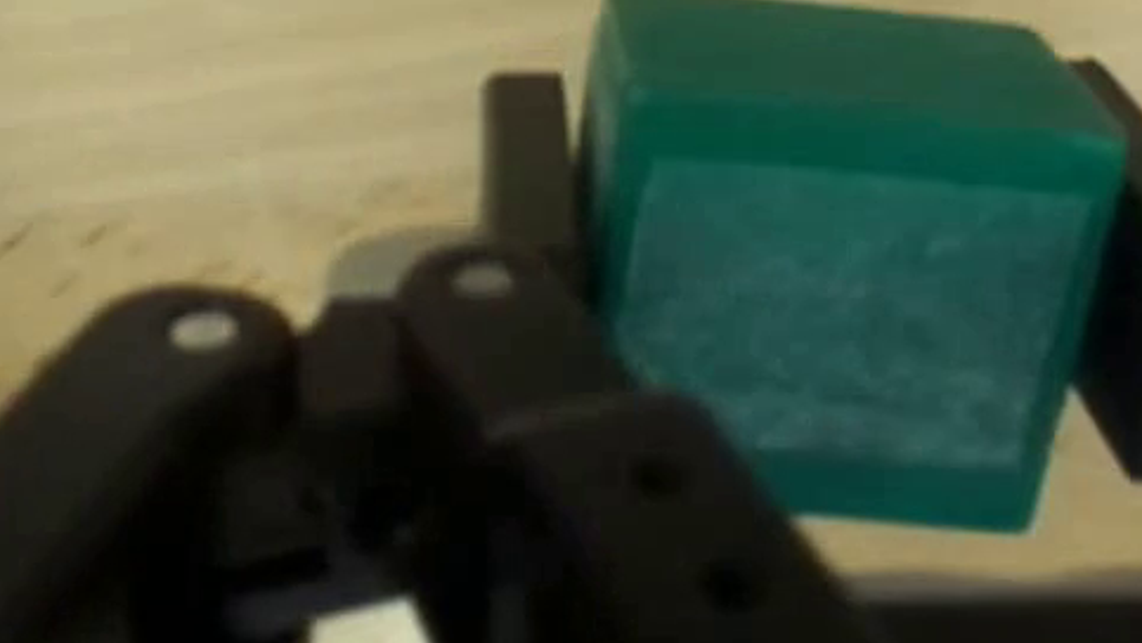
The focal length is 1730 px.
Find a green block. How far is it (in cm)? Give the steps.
Location: (859, 322)
Edge pixels: (589, 236), (1095, 290)
Span in the image = √((1095 - 589)² + (290 - 236)²) = 509 px
Real span ≈ 4.0 cm
Distance = focal length × real span / span in the image = 1730 × 4.0 / 509 = 13.6 cm
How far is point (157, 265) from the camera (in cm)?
22.0
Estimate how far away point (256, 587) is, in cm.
11.5
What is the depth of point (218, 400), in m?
0.110
